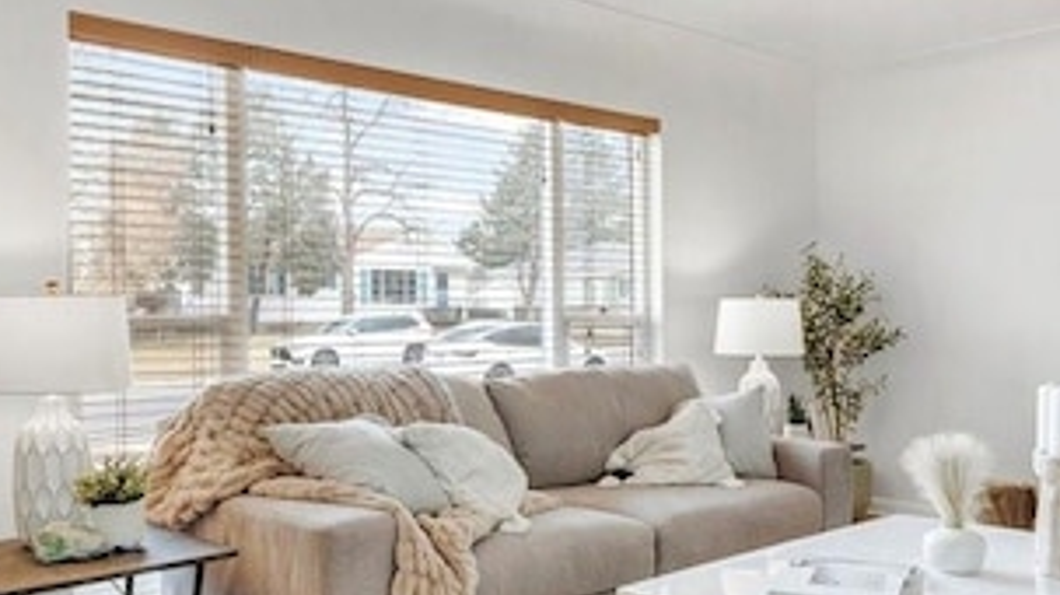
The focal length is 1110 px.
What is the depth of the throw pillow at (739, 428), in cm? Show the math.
Endpoints: (736, 389), (755, 479)
Real size: about 35.4 cm
Size in pixels = sqrt((755 - 736)^2 + (479 - 389)^2) = 92 px
Depth = focal length * real size / size in pixels = 1110 * 35.4 / 92 = 427.1 cm
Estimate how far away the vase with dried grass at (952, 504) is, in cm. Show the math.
Endpoints: (947, 431), (947, 575)
Real size: about 36.5 cm
Size in pixels = 575 - 431 = 144 px
Depth = focal length * real size / size in pixels = 1110 * 36.5 / 144 = 281.4 cm
